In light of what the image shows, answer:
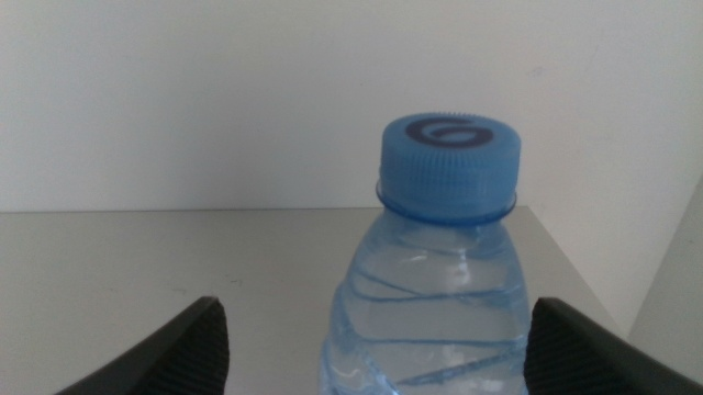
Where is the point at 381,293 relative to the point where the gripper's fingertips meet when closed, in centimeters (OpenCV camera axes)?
(1.3, 2.9, 19.2)

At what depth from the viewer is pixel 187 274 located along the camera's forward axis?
12.33 inches

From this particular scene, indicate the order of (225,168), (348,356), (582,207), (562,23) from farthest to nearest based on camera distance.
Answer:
(582,207)
(225,168)
(562,23)
(348,356)

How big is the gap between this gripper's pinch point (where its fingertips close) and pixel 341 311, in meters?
0.180

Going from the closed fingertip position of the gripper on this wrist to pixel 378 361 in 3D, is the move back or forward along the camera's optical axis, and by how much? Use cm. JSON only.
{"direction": "forward", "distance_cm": 14.5}

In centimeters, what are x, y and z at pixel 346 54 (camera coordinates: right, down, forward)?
(-0.3, -9.4, 32.8)

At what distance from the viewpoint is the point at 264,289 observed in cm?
30.6

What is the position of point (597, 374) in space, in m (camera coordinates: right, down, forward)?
(0.043, 0.031, 0.087)

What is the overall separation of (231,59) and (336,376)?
0.679 ft

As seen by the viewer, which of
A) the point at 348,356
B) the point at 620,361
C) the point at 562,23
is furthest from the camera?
the point at 562,23

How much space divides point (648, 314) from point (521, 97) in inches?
10.36

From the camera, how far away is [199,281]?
30.9 centimetres

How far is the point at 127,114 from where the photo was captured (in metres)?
0.340

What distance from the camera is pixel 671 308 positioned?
1.430 ft

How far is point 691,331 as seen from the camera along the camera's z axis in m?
0.415

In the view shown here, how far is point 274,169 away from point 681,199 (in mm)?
333

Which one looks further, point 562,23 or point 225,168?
point 225,168

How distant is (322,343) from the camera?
0.891ft

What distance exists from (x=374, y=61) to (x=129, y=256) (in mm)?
206

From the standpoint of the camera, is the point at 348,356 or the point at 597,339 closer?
the point at 597,339

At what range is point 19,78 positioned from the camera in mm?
322

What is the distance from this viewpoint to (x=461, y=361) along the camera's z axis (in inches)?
10.46

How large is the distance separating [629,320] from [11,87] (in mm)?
551

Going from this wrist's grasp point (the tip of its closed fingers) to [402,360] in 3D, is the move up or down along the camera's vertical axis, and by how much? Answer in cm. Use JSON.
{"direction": "down", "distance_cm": 5.6}

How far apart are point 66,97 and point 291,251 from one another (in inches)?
7.10

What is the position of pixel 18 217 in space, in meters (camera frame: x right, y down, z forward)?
(-0.236, 0.015, 0.354)
